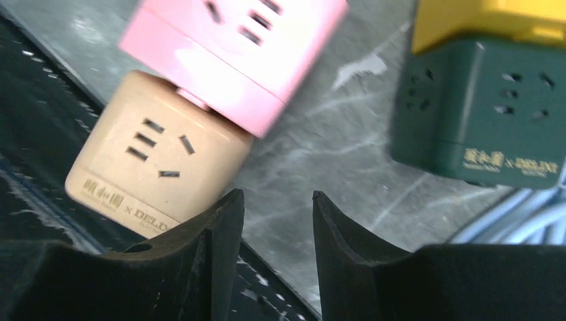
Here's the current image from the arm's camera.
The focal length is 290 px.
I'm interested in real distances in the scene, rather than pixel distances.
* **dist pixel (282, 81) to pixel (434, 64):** 2.9 in
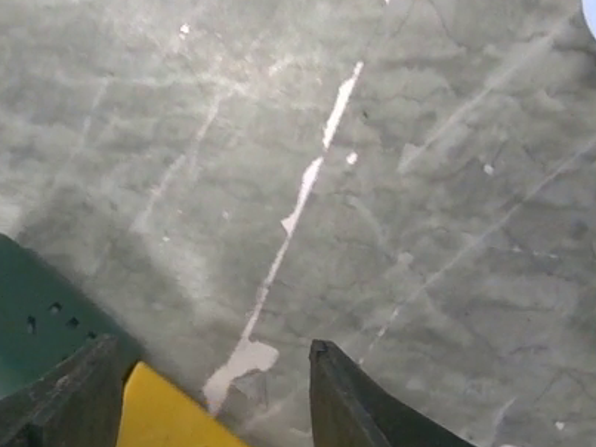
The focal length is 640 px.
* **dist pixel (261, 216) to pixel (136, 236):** 1.5 in
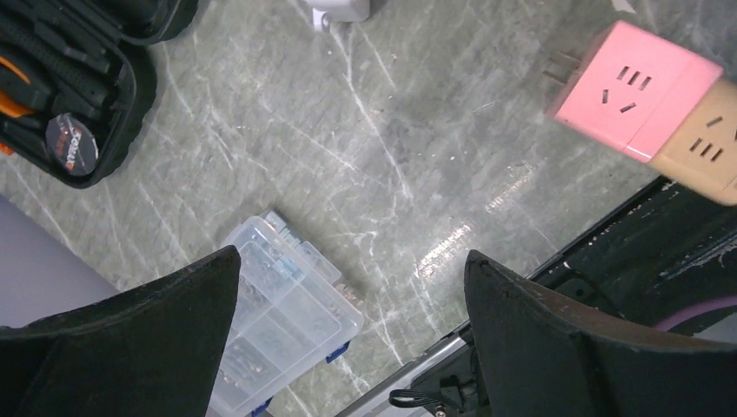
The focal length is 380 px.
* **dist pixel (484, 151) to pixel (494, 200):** 1.6 in
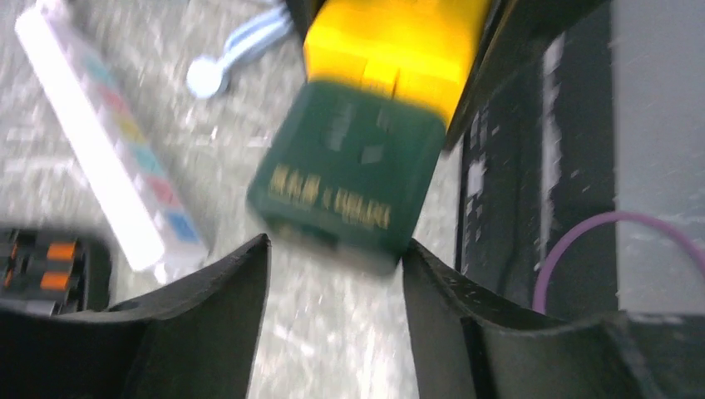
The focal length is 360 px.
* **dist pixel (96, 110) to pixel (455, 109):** 13.8 in
